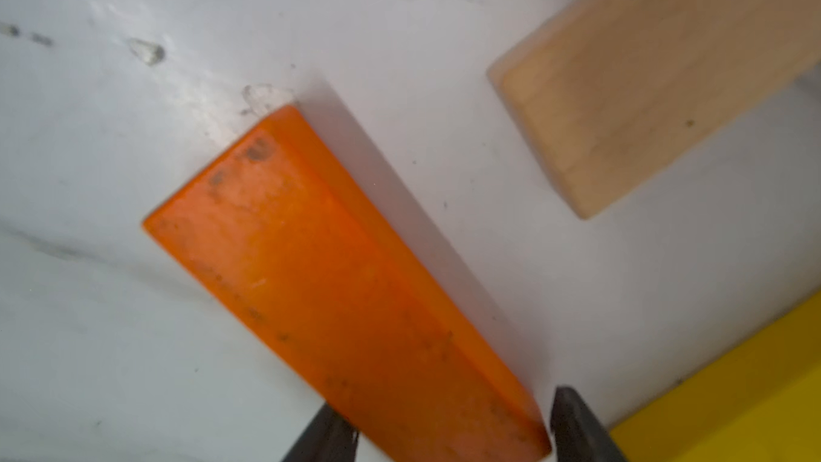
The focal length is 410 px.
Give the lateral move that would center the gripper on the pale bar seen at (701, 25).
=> right by 3.9 cm
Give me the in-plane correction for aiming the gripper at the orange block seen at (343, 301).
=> left by 2.0 cm, up by 3.9 cm
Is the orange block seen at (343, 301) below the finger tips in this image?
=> no
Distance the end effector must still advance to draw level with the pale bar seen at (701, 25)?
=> 0.5 cm
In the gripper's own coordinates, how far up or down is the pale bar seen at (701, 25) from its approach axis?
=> up by 8.0 cm
